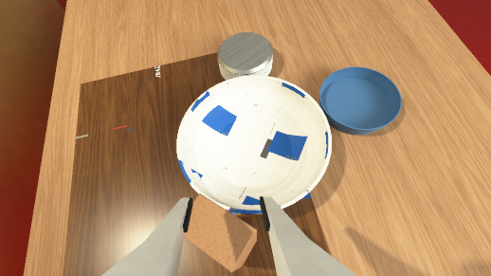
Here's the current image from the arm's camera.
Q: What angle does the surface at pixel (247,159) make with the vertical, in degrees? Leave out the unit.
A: 90
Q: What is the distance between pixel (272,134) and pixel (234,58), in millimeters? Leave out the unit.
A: 129
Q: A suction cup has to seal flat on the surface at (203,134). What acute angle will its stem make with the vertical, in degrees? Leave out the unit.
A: 36
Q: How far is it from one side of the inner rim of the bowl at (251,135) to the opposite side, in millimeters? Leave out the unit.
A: 178
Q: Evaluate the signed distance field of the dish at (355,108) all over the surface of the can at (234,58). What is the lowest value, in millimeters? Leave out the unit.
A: 81
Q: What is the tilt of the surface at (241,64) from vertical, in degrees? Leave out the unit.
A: 89
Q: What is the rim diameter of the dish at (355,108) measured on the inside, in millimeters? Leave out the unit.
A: 100
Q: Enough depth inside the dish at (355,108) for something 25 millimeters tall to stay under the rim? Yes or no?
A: no
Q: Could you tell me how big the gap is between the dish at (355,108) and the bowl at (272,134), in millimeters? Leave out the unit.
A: 23
